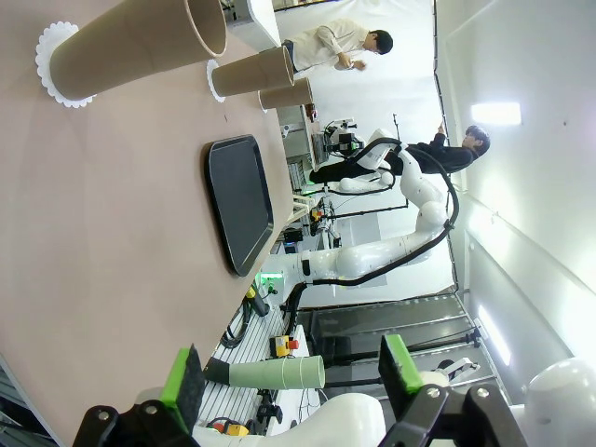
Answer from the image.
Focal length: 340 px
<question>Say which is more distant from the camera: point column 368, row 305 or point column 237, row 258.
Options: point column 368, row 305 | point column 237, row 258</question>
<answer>point column 368, row 305</answer>
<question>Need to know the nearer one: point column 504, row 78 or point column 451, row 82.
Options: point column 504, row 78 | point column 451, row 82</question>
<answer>point column 504, row 78</answer>
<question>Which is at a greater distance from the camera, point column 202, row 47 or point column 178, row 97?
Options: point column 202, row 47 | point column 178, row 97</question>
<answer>point column 178, row 97</answer>
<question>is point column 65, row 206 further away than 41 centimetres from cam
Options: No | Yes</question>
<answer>No</answer>
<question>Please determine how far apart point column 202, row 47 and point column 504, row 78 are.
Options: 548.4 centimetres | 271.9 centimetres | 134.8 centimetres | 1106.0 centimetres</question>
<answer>271.9 centimetres</answer>
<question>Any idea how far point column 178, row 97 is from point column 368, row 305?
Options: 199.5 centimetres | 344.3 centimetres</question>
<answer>344.3 centimetres</answer>
